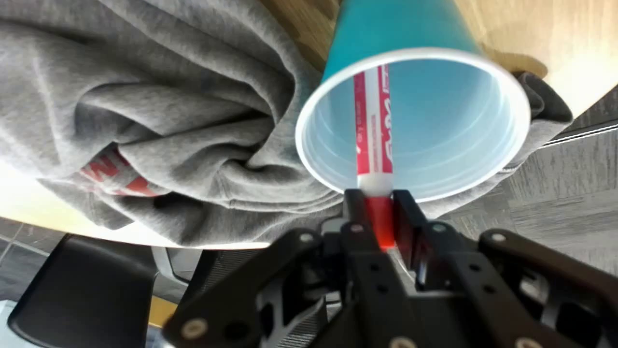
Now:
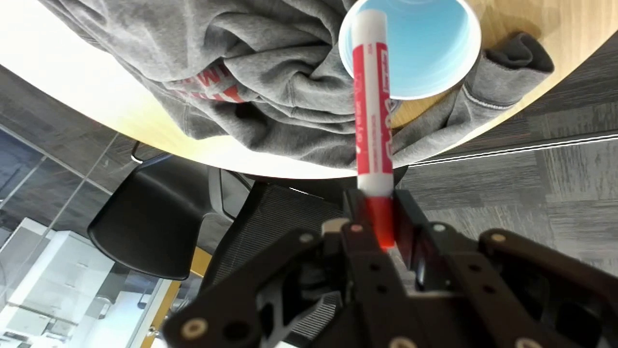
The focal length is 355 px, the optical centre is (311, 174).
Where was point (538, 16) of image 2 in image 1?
[544, 51]
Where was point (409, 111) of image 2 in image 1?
hidden
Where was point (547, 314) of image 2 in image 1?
on the gripper
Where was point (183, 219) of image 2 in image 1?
[131, 283]
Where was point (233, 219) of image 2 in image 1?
[188, 281]
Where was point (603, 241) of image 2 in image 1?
[565, 236]
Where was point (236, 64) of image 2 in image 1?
[134, 155]
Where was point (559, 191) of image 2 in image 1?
[520, 195]
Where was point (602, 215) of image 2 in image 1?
[562, 213]
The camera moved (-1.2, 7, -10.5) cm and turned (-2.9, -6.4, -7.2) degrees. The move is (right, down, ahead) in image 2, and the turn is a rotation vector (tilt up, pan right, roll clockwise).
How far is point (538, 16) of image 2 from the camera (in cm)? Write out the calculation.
In image 1: (544, 51)
Lens distortion: small
With the camera's turn undone = (544, 51) rotated by (2.9, 6.4, 7.2) degrees = (627, 55)
Parallax in x = 627 - 538 = 89 px
Pixels from centre = 627 - 311 = 316 px
Depth = (focal length × move right - pixels from centre × move ahead) / parallax = (355 × (-1.2) - 316 × (-10.5)) / 89 = (-426 - (-3318)) / 89 = 2892 / 89 = 32.5 cm
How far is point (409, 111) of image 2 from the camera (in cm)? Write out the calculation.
In image 1: hidden, so can't triangulate
Depth ≈ 44.7 cm
